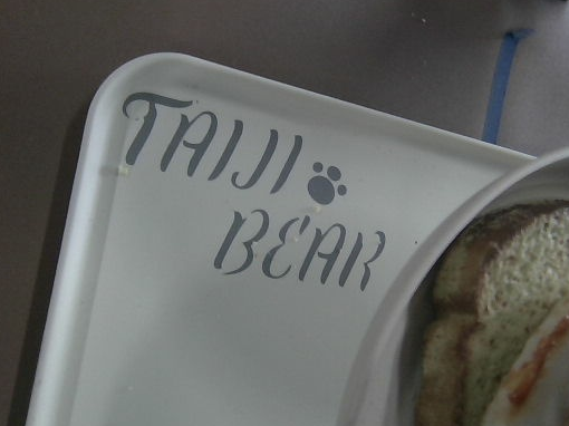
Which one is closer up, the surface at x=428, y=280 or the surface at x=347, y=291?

surface at x=428, y=280

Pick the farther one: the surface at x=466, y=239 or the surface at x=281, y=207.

surface at x=281, y=207

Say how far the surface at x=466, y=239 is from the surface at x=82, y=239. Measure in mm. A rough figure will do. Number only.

146

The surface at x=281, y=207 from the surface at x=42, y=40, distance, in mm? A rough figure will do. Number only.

120

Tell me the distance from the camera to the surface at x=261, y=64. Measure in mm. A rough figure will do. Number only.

237

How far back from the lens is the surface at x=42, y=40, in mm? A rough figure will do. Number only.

206

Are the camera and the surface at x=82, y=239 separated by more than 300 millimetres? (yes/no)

No

